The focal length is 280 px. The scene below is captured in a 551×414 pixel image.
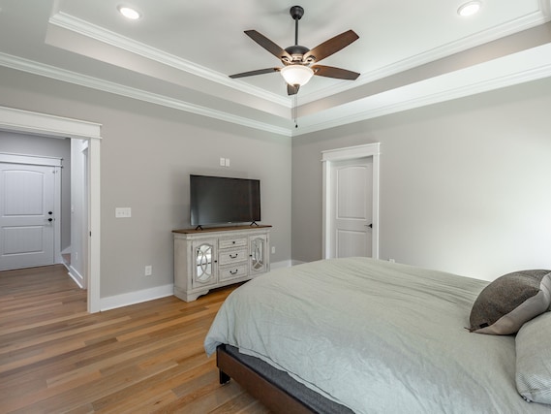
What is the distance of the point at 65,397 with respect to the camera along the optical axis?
6.28 feet

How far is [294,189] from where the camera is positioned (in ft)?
17.5

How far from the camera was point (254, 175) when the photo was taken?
4.84m

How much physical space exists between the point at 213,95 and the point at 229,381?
315 cm

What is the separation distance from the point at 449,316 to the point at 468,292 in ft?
1.61

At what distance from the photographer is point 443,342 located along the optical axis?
112cm

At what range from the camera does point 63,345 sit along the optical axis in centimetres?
257

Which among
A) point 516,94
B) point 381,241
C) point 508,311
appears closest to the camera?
point 508,311

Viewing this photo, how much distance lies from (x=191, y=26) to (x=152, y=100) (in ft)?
4.30

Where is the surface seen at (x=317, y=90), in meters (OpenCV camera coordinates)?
(0.61, -1.68, 4.06)

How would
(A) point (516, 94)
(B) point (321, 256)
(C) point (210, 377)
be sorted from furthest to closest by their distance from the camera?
(B) point (321, 256)
(A) point (516, 94)
(C) point (210, 377)

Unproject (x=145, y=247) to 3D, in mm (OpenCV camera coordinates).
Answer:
(-1652, 520, 3683)

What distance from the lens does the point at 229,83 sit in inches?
148

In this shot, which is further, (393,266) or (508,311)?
(393,266)

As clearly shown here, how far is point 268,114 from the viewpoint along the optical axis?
4336 mm

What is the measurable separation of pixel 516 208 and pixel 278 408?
3.15 metres

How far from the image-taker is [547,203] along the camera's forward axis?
2770mm

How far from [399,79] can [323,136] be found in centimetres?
170

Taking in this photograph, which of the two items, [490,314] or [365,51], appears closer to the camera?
[490,314]

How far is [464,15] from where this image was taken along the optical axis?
2.39 m

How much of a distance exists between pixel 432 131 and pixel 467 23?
1.31 meters

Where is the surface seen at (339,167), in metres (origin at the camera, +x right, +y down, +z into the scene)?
(1.08, -0.67, 4.71)

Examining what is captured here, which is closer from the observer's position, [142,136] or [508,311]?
[508,311]
